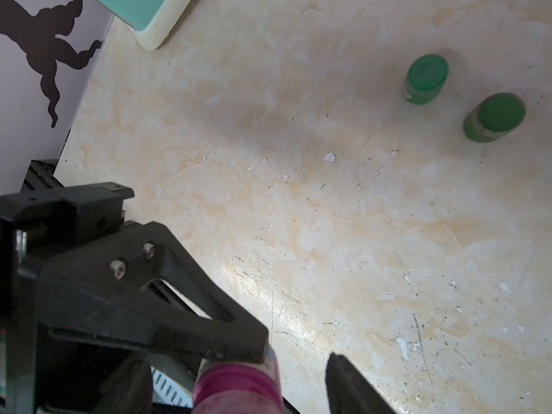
- Before I pick it up, is the green jar located at (426, 77) wider than 2 cm?
= yes
- Which is farther from the spot the photo was taken from, the pink paint jar located at (237, 409) or the green jar located at (426, 77)?
= green jar
